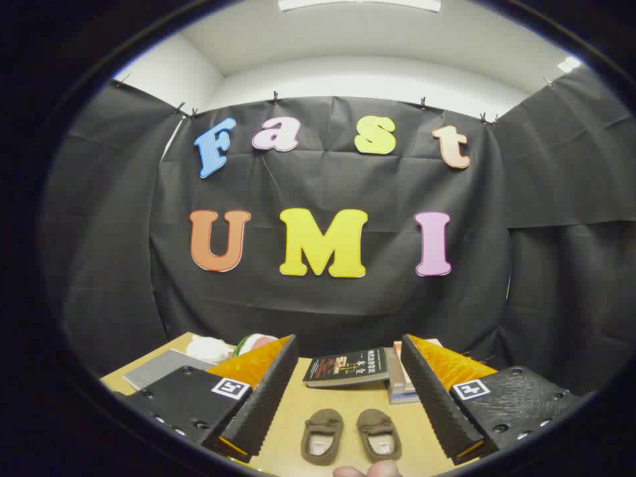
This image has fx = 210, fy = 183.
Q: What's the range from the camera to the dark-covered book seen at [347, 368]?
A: About 535 millimetres
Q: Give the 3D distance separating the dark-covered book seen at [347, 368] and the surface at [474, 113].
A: About 1547 millimetres
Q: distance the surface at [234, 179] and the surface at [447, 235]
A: About 1000 millimetres
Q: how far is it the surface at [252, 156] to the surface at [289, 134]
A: About 209 millimetres
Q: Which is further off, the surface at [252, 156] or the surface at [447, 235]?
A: The surface at [252, 156]
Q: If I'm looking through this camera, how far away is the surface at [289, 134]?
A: About 905 millimetres
